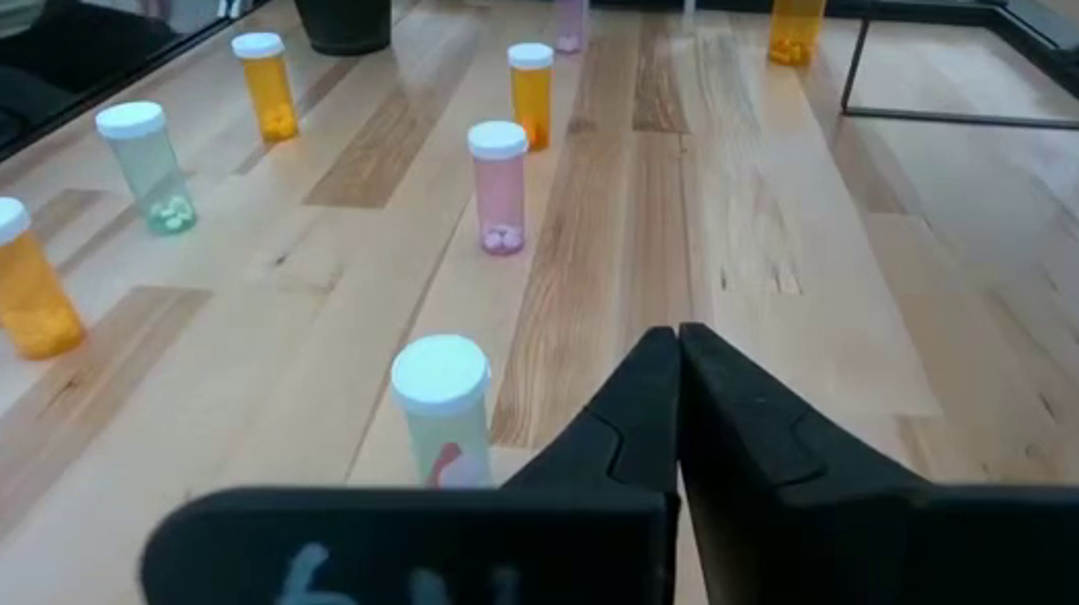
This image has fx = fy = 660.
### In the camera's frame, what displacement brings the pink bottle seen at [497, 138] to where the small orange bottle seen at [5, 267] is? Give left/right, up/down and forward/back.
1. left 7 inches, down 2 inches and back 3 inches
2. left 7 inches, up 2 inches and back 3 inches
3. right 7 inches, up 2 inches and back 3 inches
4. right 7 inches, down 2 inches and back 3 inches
1

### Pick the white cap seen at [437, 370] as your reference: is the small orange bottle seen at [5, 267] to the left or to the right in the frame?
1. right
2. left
2

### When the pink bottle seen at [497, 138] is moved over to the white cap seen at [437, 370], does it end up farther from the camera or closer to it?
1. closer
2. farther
1

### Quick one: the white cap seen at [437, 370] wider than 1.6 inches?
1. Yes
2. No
2

